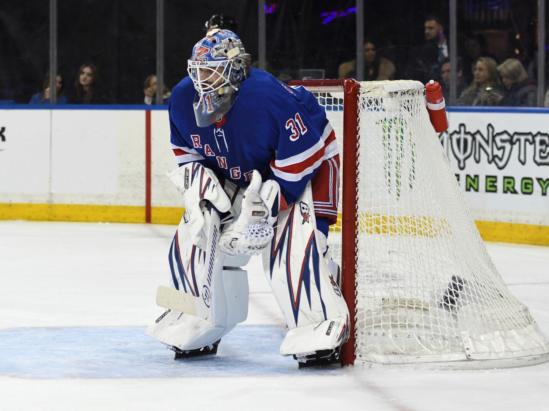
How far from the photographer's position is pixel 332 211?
6.15 m

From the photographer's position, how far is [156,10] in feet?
47.2

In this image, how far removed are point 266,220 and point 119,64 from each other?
8911 mm

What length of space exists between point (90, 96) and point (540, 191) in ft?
13.1

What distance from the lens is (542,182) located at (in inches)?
468

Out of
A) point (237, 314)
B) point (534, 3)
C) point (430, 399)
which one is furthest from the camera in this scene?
point (534, 3)

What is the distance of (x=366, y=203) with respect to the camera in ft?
21.6

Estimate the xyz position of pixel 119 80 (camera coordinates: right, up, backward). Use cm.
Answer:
(-117, 94, -1453)

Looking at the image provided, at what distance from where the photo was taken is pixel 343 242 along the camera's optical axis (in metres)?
6.05

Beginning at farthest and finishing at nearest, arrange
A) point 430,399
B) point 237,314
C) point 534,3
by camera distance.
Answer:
point 534,3 > point 237,314 > point 430,399

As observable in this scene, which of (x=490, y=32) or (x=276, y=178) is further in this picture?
(x=490, y=32)

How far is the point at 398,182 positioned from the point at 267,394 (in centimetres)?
178

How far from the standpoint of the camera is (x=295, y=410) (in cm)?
505

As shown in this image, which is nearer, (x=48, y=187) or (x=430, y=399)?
(x=430, y=399)

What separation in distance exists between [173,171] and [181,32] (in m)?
8.31

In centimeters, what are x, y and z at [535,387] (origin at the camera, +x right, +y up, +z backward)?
(75, -53, -555)

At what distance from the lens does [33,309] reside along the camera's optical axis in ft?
26.2

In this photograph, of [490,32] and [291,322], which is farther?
[490,32]

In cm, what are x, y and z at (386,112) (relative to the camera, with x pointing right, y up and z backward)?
(39, 32, -661)

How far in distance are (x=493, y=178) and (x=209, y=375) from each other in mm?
6738

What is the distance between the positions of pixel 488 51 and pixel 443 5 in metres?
0.56

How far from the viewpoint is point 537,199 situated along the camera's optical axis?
11927mm

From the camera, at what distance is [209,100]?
575 centimetres
